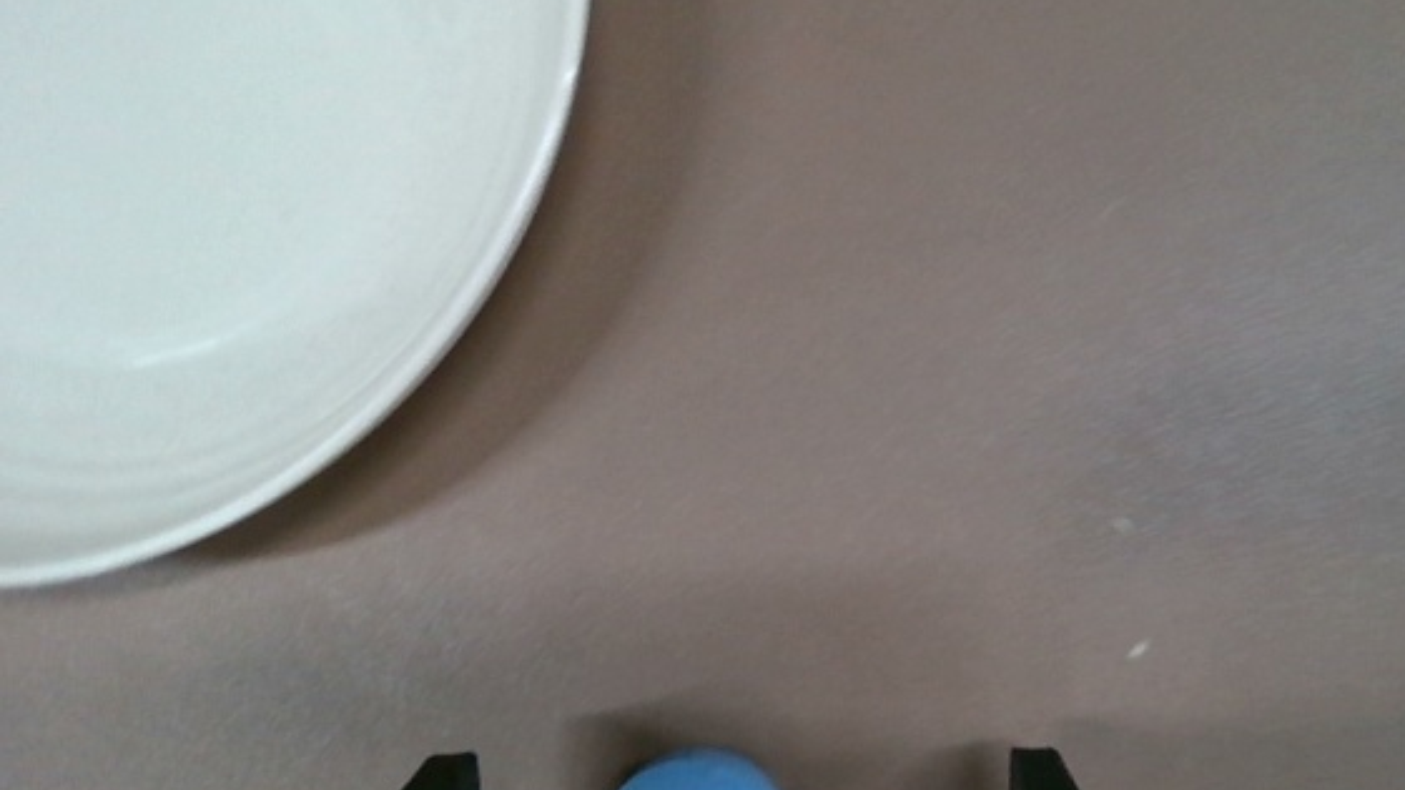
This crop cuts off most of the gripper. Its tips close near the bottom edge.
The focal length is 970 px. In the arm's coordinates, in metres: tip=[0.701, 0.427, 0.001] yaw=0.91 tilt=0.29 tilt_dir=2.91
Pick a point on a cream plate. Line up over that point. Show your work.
Cream plate: pixel (292, 33)
Spot straight below the gripper: (745, 773)
Gap right in the picture ≈ -0.085 m
Gap up in the picture ≈ 0.137 m
Picture right, in the arm's axes = (cos(yaw), sin(yaw)) = (cos(0.91), sin(0.91)) = (0.614, 0.790)
Picture up, in the arm's axes = (-sin(yaw), cos(yaw)) = (-0.790, 0.614)
Move = gap right × picture right + gap up × picture up = -0.085 × (0.614, 0.790) + 0.137 × (-0.790, 0.614) = (-0.160, 0.017) m
Goal = tip + move = (0.701, 0.427) + (-0.160, 0.017) = (0.541, 0.444) m
Length of the move = √((-0.160)² + 0.017²) = 0.161 m
Lined up to begin with (within 0.02 m)? 0.161 ≥ 0.02, so no
